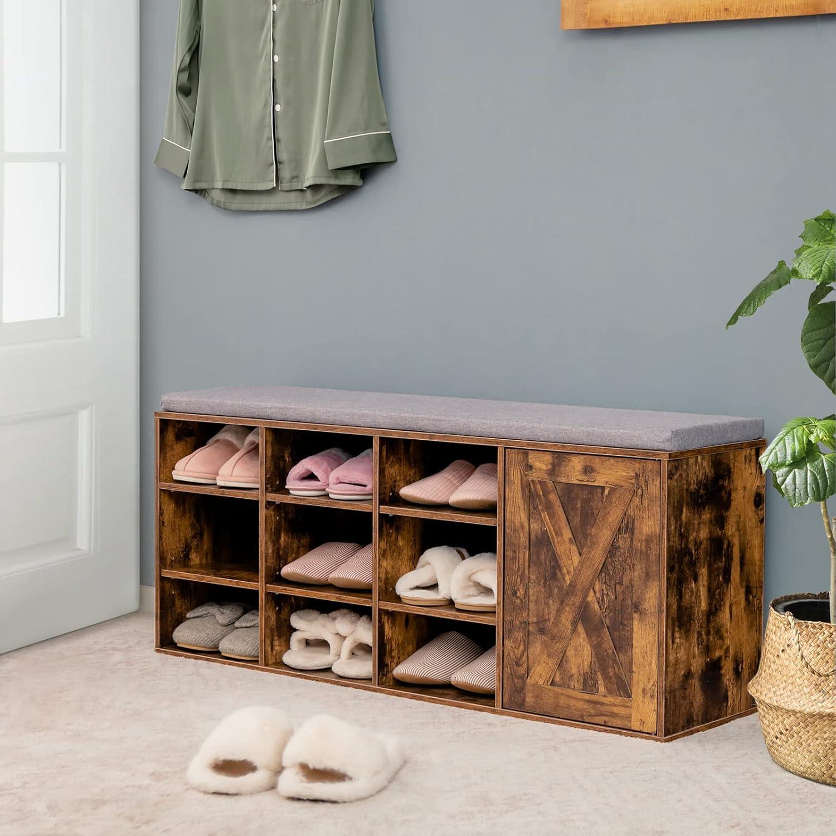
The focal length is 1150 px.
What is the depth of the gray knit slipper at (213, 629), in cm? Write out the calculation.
Opposite edges: (174, 642), (244, 605)
True size parallel to the image plane ≈ 19.8 cm
Size in the image = sqrt((244 - 174)^2 + (642 - 605)^2) = 79 px
Distance from the camera = focal length * true size / size in the image = 1150 * 19.8 / 79 = 288.2 cm
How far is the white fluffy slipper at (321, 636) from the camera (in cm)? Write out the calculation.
Opposite edges: (289, 619), (360, 619)
True size parallel to the image plane ≈ 16.6 cm
Size in the image = 360 - 289 = 71 px
Distance from the camera = focal length * true size / size in the image = 1150 * 16.6 / 71 = 268.9 cm
